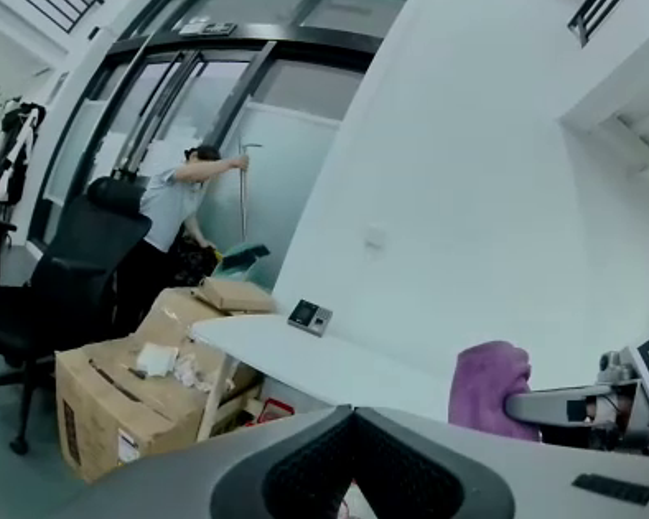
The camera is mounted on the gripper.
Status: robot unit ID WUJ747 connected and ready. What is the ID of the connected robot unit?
WUJ747

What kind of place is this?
An indoor office or lab space

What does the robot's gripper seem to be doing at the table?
A gripper on the right seems to be handling a purple cloth.

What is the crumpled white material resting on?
A cardboard box

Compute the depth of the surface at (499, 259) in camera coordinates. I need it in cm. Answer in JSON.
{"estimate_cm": 104.3}

